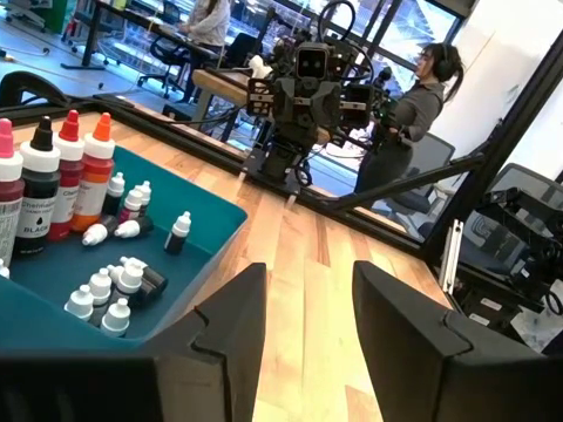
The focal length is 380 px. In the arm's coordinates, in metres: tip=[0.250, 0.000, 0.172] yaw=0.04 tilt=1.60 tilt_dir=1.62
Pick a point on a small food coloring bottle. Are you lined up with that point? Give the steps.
Small food coloring bottle: at (68, 142)
Spot straight below the gripper: below the image
Error right in the image ≈ -0.175 m
Error up in the image ≈ 0.223 m
Image right, in the arm's axes = (cos(yaw), sin(yaw)) = (cos(0.04), sin(0.04)) = (0.999, 0.040)
Image up, in the arm's axes = (-sin(yaw), cos(yaw)) = (-0.040, 0.999)
Move = error right × image right + error up × image up = -0.175 × (0.999, 0.040) + 0.223 × (-0.040, 0.999) = (-0.184, 0.216) m
Target = tip + move = (0.250, 0.000) + (-0.184, 0.216) = (0.066, 0.216) m
Distance to move = √((-0.184)² + 0.216²) = 0.284 m
Lined up (within 0.02 m)? 0.284 ≥ 0.02, so no
